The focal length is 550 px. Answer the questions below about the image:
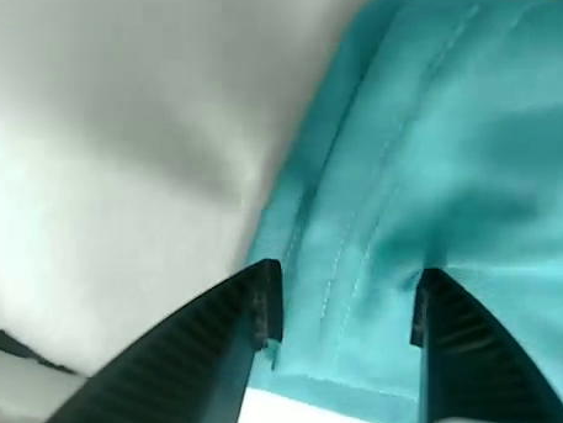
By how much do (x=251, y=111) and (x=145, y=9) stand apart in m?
0.028

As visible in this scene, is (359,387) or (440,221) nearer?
(440,221)

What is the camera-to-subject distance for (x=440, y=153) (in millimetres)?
114

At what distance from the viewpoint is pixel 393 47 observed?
0.106 meters

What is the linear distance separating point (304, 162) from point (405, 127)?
0.93 inches

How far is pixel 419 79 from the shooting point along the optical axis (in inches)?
4.28

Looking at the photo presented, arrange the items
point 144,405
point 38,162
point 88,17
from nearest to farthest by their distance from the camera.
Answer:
point 144,405 < point 88,17 < point 38,162

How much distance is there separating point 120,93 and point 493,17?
0.077 metres

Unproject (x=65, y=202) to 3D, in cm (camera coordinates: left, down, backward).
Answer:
(5.3, -0.2, -14.0)

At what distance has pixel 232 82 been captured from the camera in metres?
0.115

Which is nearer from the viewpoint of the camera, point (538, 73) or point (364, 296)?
point (538, 73)

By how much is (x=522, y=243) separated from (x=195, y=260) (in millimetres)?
79

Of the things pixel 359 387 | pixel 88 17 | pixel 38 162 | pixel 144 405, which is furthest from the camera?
pixel 359 387

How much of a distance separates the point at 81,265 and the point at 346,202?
0.247 ft

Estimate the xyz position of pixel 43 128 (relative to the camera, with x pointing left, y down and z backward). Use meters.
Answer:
(0.054, -0.019, -0.129)

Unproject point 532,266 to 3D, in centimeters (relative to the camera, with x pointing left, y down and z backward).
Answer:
(-5.6, 1.2, -12.2)

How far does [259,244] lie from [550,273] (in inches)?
2.67

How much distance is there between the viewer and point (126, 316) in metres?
0.161

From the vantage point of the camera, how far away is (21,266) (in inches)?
6.13

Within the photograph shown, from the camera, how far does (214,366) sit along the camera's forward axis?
3.82 inches

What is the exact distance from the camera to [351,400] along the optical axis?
0.164 meters

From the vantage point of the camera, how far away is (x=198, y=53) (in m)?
0.112
